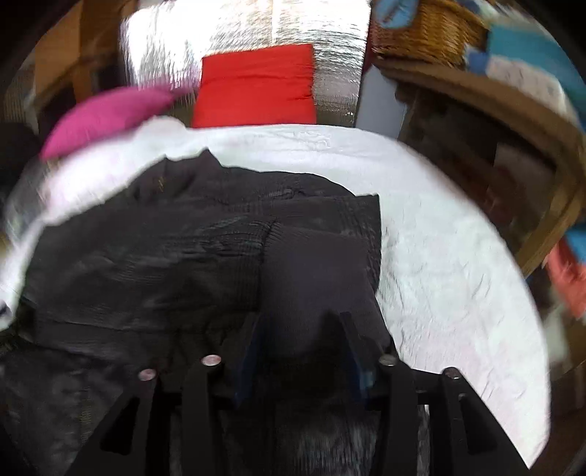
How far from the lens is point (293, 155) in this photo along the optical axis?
360 millimetres

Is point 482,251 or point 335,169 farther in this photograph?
point 335,169

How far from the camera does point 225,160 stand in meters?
0.344

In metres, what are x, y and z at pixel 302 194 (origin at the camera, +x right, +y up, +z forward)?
(0.006, 0.071, 0.242)

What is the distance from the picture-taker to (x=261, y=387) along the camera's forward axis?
126 mm

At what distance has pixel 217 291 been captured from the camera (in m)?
0.161

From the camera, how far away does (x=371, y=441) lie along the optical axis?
0.327ft

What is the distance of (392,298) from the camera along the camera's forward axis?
7.76 inches

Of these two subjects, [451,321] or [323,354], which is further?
[451,321]

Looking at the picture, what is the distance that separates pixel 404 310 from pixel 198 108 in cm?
75.6

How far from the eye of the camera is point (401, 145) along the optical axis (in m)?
0.487

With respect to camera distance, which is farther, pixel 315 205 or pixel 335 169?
pixel 335 169

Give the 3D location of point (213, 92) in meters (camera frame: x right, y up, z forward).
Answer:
(-0.269, 0.535, 0.544)

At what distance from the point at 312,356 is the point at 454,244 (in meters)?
0.244

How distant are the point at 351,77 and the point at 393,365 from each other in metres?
0.921

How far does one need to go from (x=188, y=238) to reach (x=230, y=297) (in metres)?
0.073

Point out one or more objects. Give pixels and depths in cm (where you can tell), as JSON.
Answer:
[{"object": "jacket", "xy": [147, 263], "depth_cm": 17.2}, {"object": "wooden shelf", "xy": [512, 110]}, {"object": "wicker basket", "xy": [428, 33]}, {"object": "knit sleeve", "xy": [315, 263], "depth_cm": 16.2}]

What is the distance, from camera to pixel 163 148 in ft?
1.373
